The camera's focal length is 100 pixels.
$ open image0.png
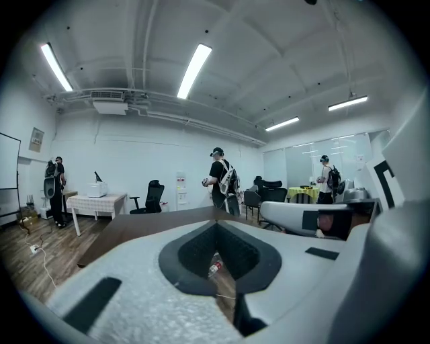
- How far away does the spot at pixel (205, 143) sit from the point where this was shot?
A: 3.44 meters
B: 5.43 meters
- A
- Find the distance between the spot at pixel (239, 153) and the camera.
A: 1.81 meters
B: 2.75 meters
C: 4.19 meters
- C
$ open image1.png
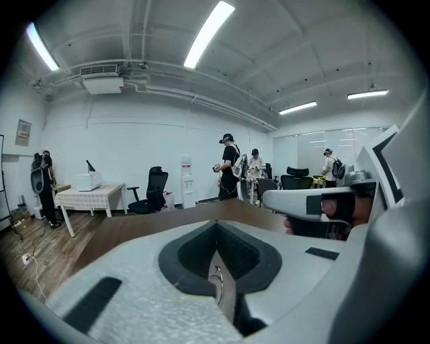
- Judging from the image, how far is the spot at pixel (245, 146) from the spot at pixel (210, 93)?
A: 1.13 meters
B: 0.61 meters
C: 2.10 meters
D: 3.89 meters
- C
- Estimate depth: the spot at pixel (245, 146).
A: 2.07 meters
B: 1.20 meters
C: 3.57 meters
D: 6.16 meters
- C
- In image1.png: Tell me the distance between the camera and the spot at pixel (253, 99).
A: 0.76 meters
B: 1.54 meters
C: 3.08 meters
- C
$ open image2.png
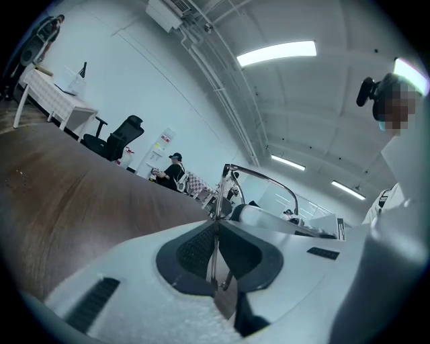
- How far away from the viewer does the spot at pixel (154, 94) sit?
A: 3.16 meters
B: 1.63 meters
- B
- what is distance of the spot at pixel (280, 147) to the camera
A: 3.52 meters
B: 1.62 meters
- A
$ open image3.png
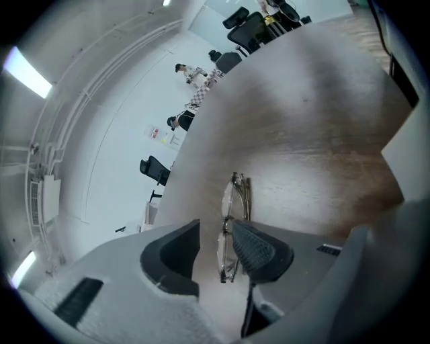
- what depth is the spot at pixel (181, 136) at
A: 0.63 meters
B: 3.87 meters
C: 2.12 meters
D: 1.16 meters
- C
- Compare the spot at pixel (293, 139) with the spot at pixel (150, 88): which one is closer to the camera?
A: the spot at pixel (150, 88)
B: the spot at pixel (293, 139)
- B
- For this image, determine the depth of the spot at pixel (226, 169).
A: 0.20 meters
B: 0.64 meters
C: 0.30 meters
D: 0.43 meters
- A
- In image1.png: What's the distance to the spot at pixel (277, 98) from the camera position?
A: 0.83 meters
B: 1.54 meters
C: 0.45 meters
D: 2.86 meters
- D
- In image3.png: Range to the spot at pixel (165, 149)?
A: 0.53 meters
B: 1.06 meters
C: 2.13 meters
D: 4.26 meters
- C
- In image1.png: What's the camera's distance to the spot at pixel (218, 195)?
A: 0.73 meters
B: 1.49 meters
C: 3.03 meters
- C
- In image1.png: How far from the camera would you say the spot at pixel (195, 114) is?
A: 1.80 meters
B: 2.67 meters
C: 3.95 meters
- B
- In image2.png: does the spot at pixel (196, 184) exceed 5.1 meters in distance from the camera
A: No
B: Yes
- A
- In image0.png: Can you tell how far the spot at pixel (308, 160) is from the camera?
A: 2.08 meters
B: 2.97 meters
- B
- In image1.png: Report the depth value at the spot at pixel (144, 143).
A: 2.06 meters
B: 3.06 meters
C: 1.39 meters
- A
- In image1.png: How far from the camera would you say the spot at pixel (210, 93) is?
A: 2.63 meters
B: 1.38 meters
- A
